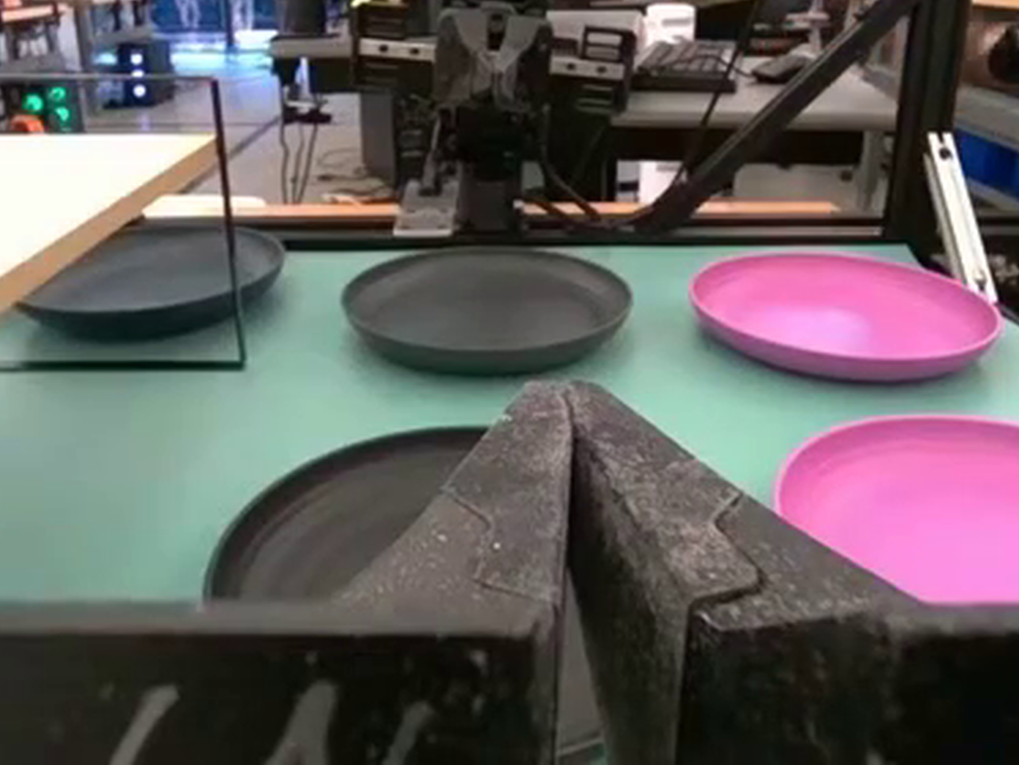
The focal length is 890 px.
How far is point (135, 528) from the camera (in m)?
0.394
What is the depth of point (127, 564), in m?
0.369
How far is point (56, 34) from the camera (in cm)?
470.6
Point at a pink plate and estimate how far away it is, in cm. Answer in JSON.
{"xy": [842, 315], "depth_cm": 60.5}
